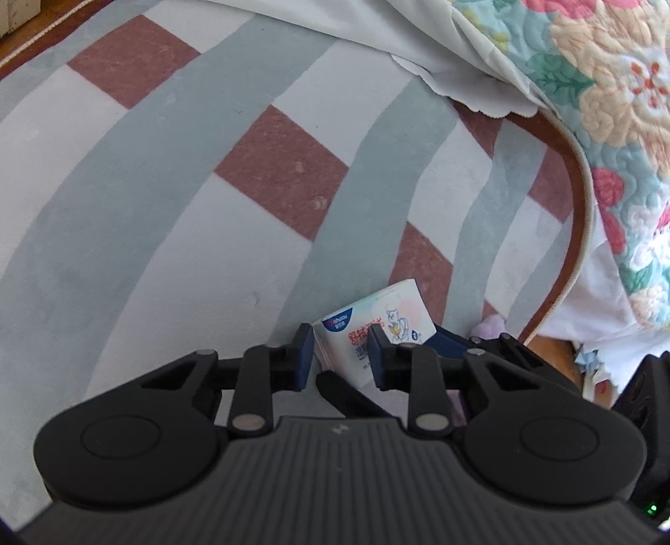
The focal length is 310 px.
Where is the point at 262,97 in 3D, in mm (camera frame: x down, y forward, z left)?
(-107, 183, 50)

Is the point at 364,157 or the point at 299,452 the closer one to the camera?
the point at 299,452

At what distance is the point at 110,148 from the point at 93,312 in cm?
8.2

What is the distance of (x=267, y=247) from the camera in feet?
0.546

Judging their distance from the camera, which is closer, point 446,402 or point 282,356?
point 446,402

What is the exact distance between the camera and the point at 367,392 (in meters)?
0.182

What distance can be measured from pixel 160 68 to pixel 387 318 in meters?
0.203

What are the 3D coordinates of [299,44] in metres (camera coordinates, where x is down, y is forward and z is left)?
(-0.165, 0.199, 0.030)

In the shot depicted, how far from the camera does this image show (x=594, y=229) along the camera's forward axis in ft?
0.820

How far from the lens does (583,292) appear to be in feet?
0.991

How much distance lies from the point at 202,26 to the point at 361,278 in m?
0.213

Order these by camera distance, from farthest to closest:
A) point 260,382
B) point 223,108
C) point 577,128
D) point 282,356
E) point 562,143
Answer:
point 562,143, point 577,128, point 223,108, point 282,356, point 260,382

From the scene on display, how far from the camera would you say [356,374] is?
0.488 ft

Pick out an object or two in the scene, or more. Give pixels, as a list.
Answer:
- floral quilt (607, 84)

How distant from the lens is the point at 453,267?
27.1cm

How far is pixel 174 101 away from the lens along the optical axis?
0.480ft

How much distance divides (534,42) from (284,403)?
0.315 metres

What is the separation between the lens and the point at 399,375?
0.104 meters
